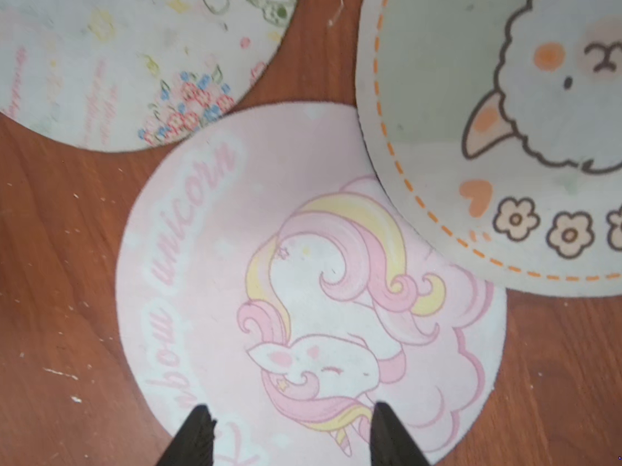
How far off is the unicorn coaster @ (x=291, y=310) from the hand's fingertips, in cm? Format: JSON

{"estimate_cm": 8}

left shift needed to align gripper with the floral coaster @ (x=601, y=50)? Format: JSON

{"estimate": false}

What is the forward (approach-axis) distance from the jaw tips to the floral coaster @ (x=601, y=50), in cm? Format: JSON

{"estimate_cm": 9}

